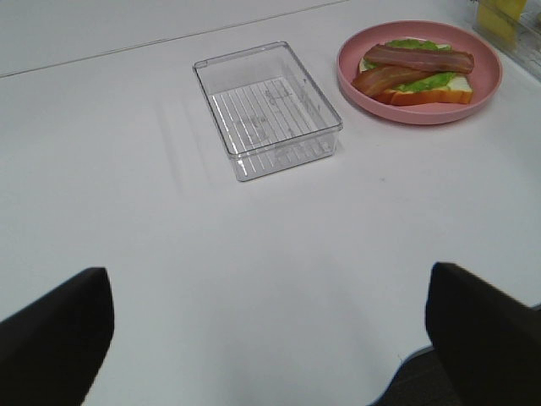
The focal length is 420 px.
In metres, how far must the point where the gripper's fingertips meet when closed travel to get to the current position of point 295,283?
0.276

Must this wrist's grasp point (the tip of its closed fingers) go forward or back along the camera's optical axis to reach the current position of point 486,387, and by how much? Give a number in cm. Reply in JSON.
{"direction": "back", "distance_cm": 2.7}

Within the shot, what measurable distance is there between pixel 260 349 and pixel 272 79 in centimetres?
38.2

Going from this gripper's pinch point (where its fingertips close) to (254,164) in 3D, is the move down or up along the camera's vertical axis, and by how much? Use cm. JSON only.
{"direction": "up", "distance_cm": 5.4}

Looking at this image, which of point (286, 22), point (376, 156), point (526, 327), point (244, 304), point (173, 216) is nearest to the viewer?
point (526, 327)

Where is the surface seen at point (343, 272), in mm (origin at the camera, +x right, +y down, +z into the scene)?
(70, 83, 394)

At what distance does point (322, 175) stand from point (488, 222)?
0.174 meters

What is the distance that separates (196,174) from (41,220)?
171 mm

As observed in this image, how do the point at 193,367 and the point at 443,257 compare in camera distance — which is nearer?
the point at 193,367

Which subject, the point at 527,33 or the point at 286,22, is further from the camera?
the point at 286,22

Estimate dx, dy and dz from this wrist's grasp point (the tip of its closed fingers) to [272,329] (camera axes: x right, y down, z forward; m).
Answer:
(0.003, 0.094, 0.241)

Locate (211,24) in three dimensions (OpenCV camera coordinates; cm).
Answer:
(-9.7, -27.1, 71.0)

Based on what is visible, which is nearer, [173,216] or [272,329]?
[272,329]

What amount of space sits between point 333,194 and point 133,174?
233 mm

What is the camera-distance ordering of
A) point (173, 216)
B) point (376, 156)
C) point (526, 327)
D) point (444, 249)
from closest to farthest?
point (526, 327) < point (444, 249) < point (173, 216) < point (376, 156)

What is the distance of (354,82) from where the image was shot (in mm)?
546

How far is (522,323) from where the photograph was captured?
8.5 centimetres

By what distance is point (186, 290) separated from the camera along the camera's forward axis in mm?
391

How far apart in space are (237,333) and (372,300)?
0.123 metres

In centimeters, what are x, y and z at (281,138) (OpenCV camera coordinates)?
(1.6, -5.8, 52.0)

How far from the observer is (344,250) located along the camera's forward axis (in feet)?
1.342

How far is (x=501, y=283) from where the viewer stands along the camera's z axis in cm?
37.8

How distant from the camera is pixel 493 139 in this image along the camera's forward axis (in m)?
0.497

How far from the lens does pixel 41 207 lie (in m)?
0.466

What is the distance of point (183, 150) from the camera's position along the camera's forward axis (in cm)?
51.4

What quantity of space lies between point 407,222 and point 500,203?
10.1cm

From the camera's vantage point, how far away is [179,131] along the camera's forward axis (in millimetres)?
537
